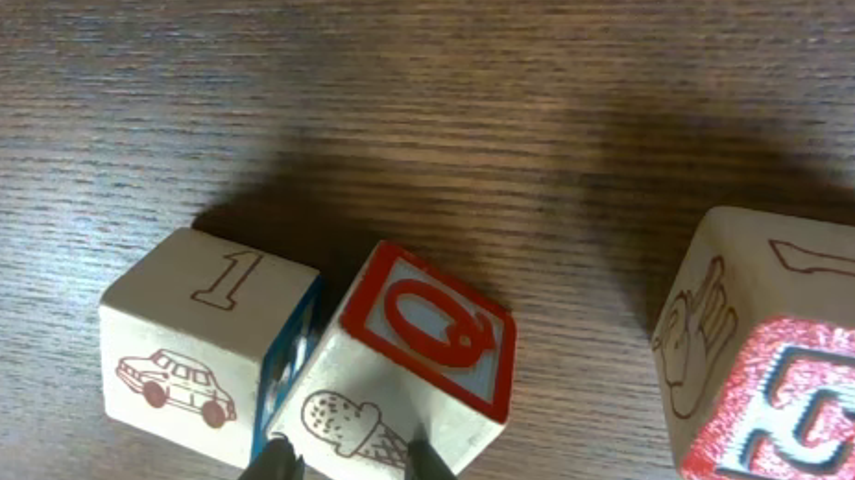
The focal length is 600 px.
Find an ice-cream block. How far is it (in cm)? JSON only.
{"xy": [407, 373], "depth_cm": 8.8}
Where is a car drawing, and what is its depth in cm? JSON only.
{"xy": [172, 379], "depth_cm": 10.3}
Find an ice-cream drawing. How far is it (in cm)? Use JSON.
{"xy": [344, 421], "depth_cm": 9.5}
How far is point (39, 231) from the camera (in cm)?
13.9
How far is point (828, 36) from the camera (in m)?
0.08
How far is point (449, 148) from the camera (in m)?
0.10
